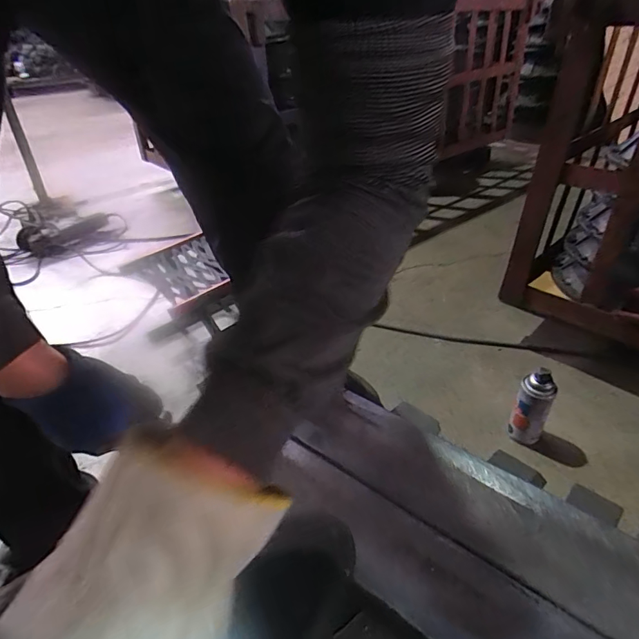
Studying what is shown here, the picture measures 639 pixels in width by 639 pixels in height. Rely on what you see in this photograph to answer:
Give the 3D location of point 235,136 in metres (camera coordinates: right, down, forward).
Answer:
(-0.103, -0.225, 0.545)

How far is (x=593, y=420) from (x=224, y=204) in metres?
0.916

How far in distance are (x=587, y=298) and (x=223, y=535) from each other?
1.001 m

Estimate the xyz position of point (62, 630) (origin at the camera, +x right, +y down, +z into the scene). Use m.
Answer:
(-0.110, 0.133, 0.190)

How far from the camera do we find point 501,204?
6.789ft

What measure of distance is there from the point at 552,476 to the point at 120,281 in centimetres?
123.0

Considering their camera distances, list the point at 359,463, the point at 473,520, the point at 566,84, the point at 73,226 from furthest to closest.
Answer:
the point at 73,226 → the point at 566,84 → the point at 359,463 → the point at 473,520

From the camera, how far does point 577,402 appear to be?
3.333 ft

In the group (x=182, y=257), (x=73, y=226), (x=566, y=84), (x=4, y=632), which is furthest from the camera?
(x=73, y=226)

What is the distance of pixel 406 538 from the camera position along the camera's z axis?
57.5 centimetres

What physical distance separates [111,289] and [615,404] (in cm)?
135.0

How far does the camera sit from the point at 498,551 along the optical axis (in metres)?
0.573

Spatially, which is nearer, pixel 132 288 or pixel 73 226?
pixel 132 288

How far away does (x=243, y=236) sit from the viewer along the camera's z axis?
565mm

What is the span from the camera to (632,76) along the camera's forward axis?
3.874 ft

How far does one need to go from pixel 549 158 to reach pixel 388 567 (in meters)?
0.803

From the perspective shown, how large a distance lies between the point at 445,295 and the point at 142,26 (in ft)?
3.641

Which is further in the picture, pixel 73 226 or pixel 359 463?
pixel 73 226

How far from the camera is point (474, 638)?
48.4 cm

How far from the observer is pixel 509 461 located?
72.3 cm

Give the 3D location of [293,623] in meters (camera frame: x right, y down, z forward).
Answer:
(-0.029, 0.334, 0.488)

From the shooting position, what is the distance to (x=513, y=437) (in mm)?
884

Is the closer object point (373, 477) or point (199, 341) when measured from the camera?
point (373, 477)
